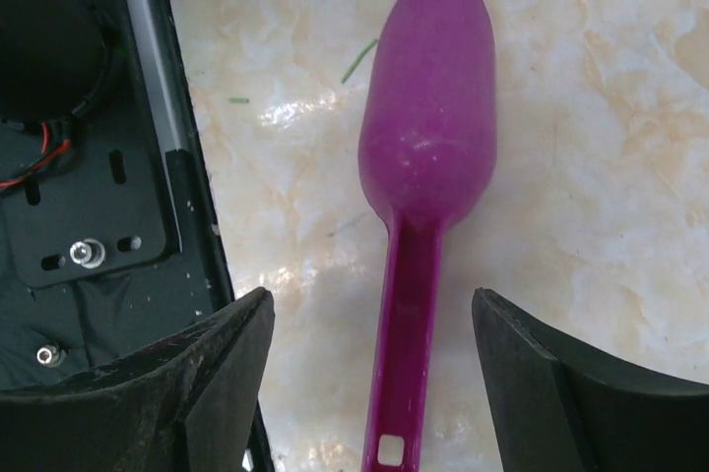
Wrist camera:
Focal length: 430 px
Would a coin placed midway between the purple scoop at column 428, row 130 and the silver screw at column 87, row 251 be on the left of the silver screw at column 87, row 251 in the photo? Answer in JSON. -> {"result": "no"}
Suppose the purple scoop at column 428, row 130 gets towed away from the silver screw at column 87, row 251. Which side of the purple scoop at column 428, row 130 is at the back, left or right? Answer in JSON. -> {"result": "left"}
